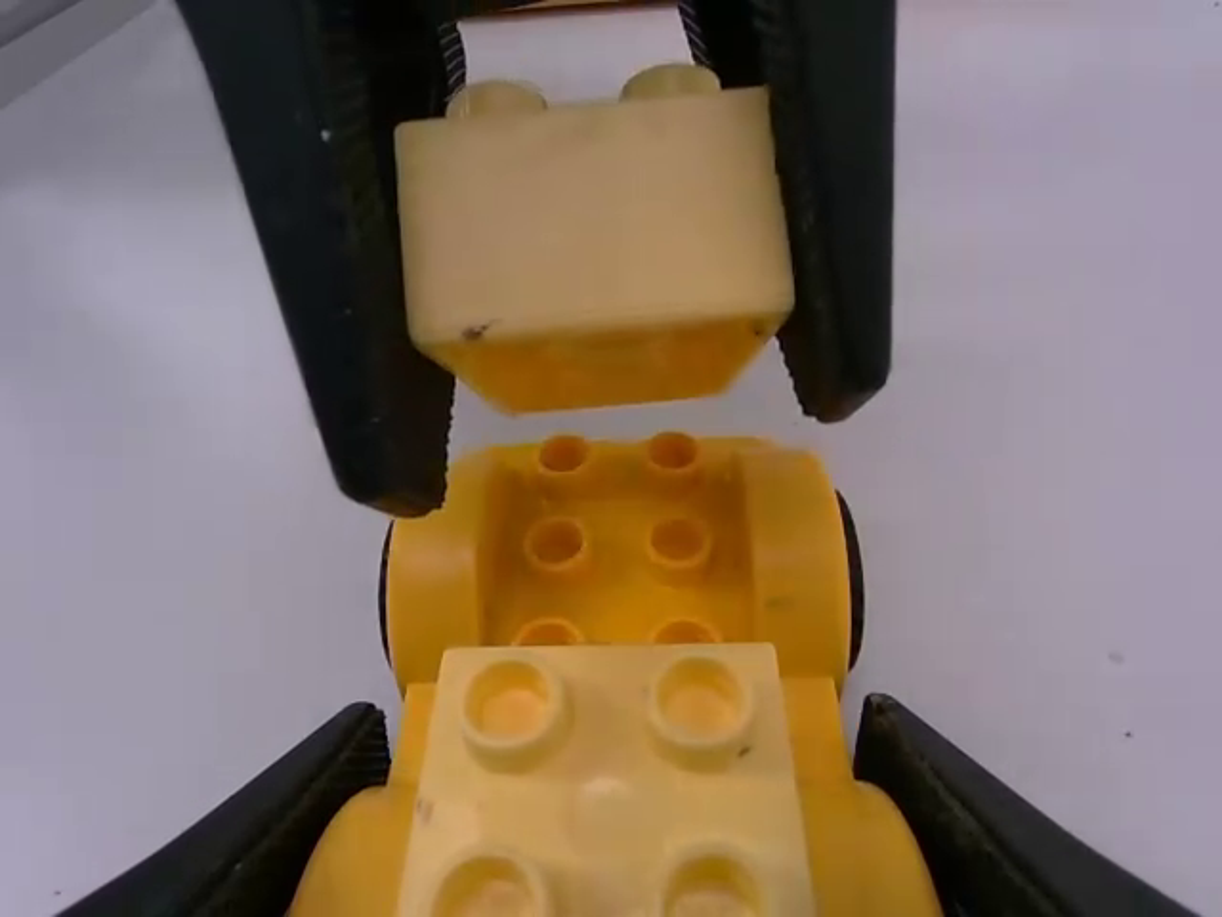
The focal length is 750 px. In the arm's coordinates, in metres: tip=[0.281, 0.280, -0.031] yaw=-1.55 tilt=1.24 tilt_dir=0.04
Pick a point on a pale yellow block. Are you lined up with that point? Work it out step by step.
Pale yellow block: at (602, 791)
Where the gripper would land if lowered vertically: (618, 742)
Offset right in the picture: about 0.000 m
Offset up in the picture: about -0.018 m
Picture right, in the arm's axes = (cos(yaw), sin(yaw)) = (cos(-1.55), sin(-1.55)) = (0.021, -1.000)
Picture up, in the arm's axes = (-sin(yaw), cos(yaw)) = (1.000, 0.021)
Move = offset right * picture right + offset up * picture up = 0.000 * (0.021, -1.000) + (-0.018) * (1.000, 0.021) = (-0.018, 0.000) m
Goal = tip + move = (0.281, 0.280) + (-0.018, 0.000) = (0.263, 0.280) m
Distance to move = sqrt((-0.018)^2 + 0.000^2) = 0.018 m
Lined up (within 0.02 m)? 0.018 < 0.02, so yes
